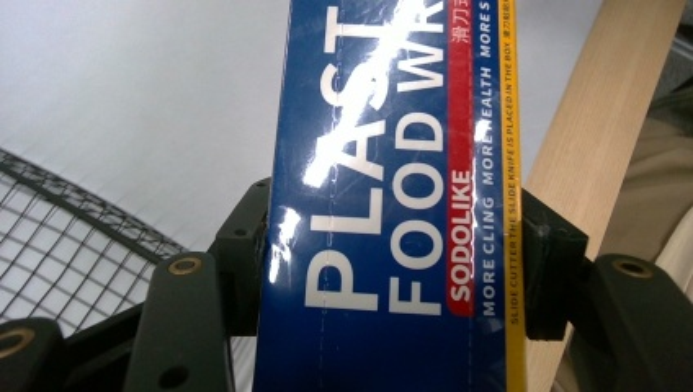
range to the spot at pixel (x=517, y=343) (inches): 2.8
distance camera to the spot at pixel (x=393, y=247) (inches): 3.0
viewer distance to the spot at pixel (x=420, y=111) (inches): 3.2
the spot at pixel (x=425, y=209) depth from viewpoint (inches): 3.0
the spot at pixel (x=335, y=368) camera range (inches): 2.7
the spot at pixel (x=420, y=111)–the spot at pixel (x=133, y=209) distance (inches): 7.9
